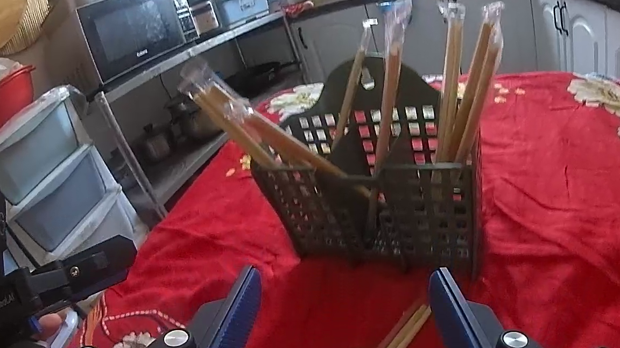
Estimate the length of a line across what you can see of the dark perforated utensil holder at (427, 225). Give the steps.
Actual span ≈ 17.1 cm
Edges: (361, 260), (381, 58)
Span in the image = √((381 - 361)² + (260 - 58)²) = 203 px
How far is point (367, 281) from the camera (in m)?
0.270
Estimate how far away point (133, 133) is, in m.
1.132
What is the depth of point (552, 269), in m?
0.208
